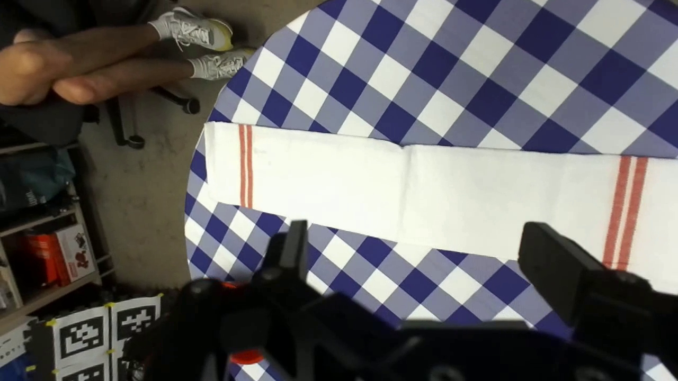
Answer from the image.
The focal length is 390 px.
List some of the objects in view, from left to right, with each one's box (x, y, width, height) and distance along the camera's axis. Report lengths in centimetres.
1. wooden shelf: [0, 272, 99, 55]; 187.9 cm
2. wooden shelf: [0, 208, 75, 29]; 182.4 cm
3. dark green bag: [0, 150, 75, 62]; 181.2 cm
4. red white box: [55, 224, 41, 58]; 200.3 cm
5. white sneaker: [153, 6, 80, 45]; 123.0 cm
6. blue checkered tablecloth: [185, 0, 493, 336]; 43.2 cm
7. white sneaker: [189, 48, 66, 32]; 137.4 cm
8. white striped towel: [204, 123, 474, 169]; 43.9 cm

